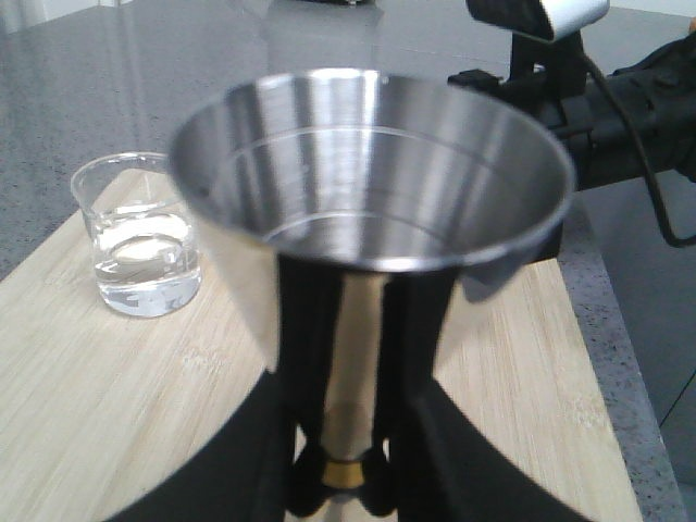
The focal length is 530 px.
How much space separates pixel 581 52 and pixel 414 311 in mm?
228

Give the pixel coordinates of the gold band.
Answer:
(346, 472)

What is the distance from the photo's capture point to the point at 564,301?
0.282m

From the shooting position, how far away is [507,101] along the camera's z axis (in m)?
0.265

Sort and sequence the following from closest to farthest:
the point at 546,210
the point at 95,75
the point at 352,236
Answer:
the point at 546,210, the point at 352,236, the point at 95,75

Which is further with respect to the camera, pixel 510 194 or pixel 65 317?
pixel 65 317

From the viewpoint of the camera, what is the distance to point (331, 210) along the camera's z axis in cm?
11.9

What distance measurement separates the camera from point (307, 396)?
3.19 inches

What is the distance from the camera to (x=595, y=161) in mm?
266

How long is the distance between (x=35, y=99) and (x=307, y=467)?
0.522m

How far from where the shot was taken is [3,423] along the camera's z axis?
0.645 feet

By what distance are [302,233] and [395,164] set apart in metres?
0.025

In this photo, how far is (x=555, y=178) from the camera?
89 mm

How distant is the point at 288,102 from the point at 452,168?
0.035 meters

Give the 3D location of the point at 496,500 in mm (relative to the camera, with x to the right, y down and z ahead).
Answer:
(18, 32, 66)

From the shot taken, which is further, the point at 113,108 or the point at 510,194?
the point at 113,108

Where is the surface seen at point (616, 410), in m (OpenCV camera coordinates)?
(0.124, 0.079, 0.251)

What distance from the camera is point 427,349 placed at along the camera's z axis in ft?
0.241
